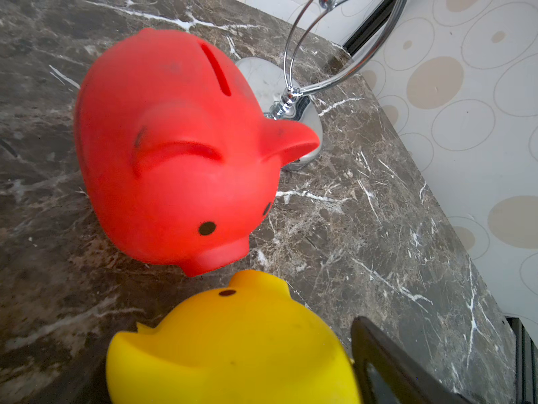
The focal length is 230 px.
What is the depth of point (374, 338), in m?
0.08
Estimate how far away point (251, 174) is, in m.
0.10
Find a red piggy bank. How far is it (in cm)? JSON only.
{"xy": [183, 153], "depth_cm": 7.9}
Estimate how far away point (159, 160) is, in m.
0.08
